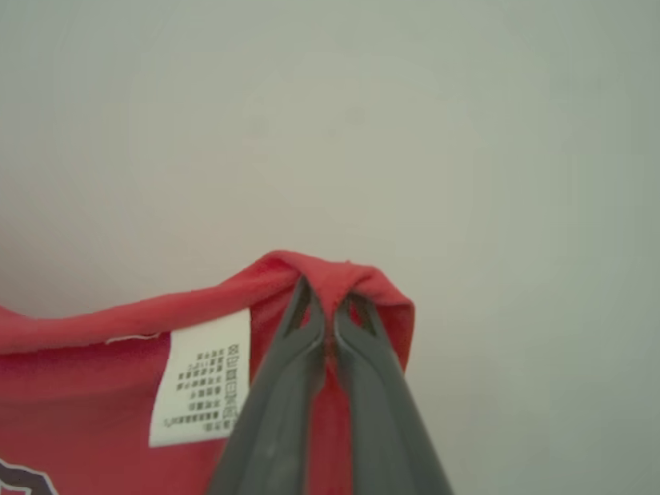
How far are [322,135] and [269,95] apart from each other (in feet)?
0.117

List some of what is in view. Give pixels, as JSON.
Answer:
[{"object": "white care label", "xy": [201, 377]}]

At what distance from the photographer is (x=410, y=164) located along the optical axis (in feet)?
0.681

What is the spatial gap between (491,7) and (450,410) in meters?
0.245

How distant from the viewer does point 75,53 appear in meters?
0.232

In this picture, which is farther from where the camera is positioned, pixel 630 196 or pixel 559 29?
pixel 559 29

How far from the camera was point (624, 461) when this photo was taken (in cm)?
21.4

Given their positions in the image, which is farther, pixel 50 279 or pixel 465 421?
pixel 50 279

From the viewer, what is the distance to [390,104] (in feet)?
0.680

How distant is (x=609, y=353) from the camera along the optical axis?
20.5 cm

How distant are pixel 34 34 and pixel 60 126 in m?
0.052

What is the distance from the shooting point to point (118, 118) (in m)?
0.235

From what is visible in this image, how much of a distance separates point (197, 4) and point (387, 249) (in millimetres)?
166

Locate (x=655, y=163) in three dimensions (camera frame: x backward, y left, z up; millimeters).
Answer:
(-197, -170, 44)

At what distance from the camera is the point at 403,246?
216 millimetres

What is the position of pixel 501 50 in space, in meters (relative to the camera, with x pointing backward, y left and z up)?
(-0.224, -0.098, 0.113)

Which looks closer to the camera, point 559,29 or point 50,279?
point 559,29

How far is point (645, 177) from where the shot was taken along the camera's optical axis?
194 mm
